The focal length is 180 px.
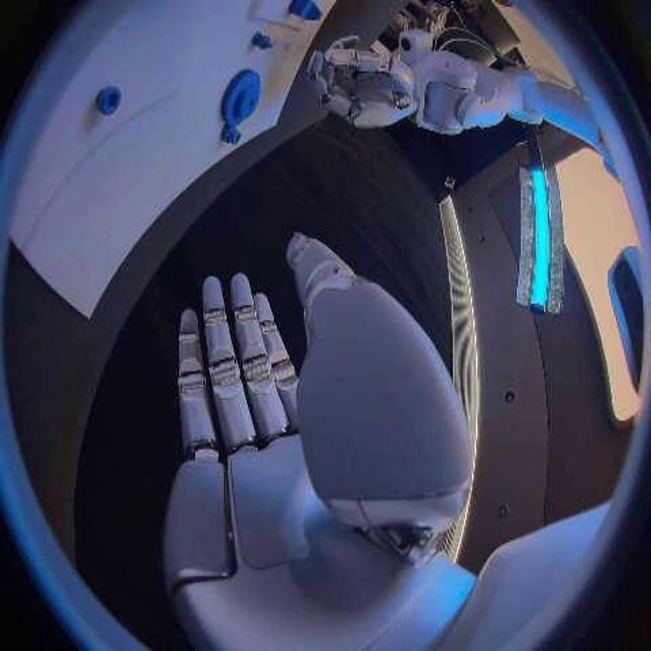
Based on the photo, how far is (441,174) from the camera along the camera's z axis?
1967 millimetres

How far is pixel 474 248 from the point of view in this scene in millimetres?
1586

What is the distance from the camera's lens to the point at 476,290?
1462mm

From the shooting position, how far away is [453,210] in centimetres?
201.8

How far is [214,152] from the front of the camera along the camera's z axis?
0.575ft

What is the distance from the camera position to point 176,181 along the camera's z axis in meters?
0.142

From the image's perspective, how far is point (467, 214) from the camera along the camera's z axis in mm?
1758

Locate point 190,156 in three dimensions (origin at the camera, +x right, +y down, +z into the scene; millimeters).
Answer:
(-146, -150, 139)

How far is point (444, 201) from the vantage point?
223.5cm

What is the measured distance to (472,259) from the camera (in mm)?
1586
